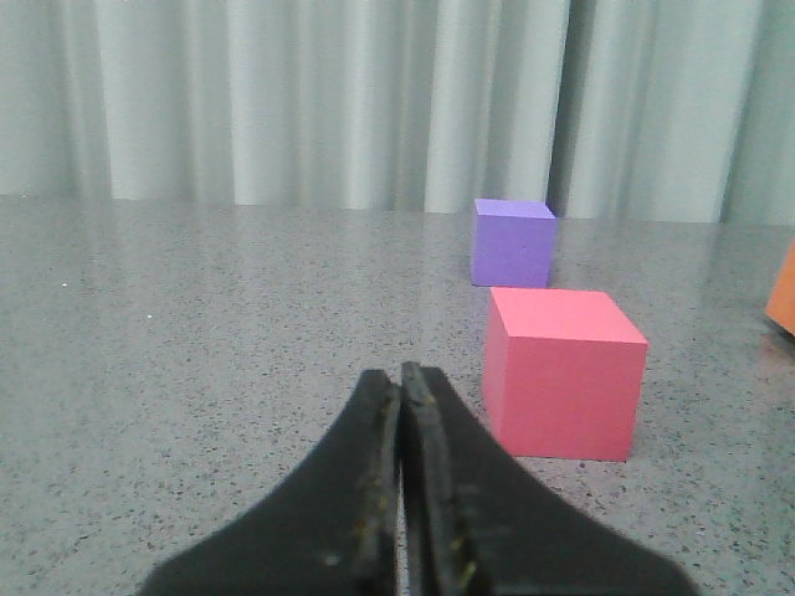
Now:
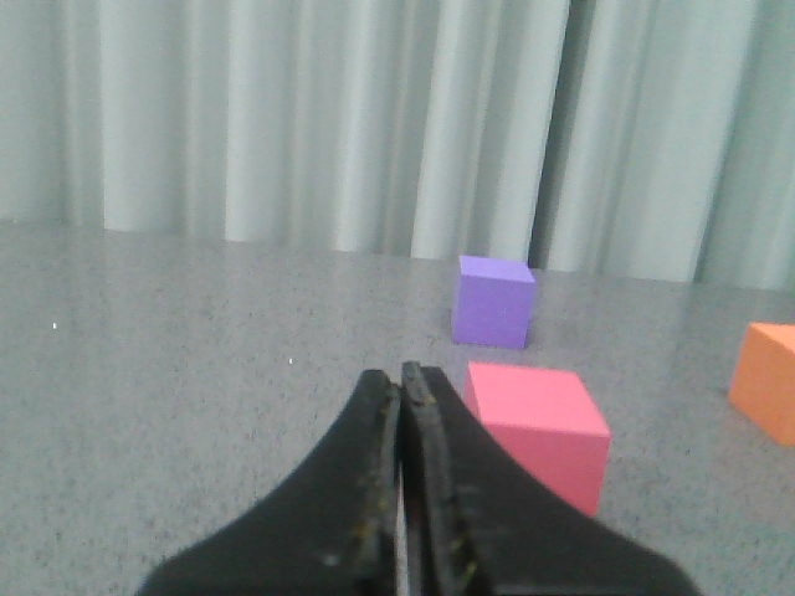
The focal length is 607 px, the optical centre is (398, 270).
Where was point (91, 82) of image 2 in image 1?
[89, 49]
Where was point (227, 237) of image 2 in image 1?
[237, 201]
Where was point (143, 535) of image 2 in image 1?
[160, 466]
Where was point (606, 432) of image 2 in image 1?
[643, 342]
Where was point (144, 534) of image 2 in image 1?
[162, 465]
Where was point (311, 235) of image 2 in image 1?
[321, 196]
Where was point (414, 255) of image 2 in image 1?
[427, 210]
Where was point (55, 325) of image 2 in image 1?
[65, 284]
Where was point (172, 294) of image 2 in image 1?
[182, 253]
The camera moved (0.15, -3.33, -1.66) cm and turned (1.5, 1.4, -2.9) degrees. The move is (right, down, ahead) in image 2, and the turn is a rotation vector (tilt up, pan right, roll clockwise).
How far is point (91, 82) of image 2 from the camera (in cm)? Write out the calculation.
Match in image 1: (89, 49)
Lens distortion: small
Without the rotation = (89, 49) rotated by (-1.5, -1.4, 2.9) degrees = (84, 48)
Shift in y = 48 − 82 = -34 px
Pixels from centre = 48 − 270 = -222 px
Depth = (focal length × move down − pixels from centre × move ahead) ÷ shift = (607 × (-3.33) − (-222) × (-1.66)) ÷ (-34) = (-2021.31 − 368.52) ÷ (-34) = -2389.83 ÷ (-34) = 70.3 cm
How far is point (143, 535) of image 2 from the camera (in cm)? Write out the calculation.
Match in image 1: (160, 466)
Lens distortion: small
Without the rotation = (160, 466) rotated by (-1.5, -1.4, 2.9) degrees = (130, 473)
Shift in y = 473 − 535 = -62 px
Pixels from centre = 473 − 270 = 203 px
Depth = (focal length × move down − pixels from centre × move ahead) ÷ shift = (607 × (-3.33) − 203 × (-1.66)) ÷ (-62) = (-2021.31 − (-336.98)) ÷ (-62) = -1684.33 ÷ (-62) = 27.2 cm
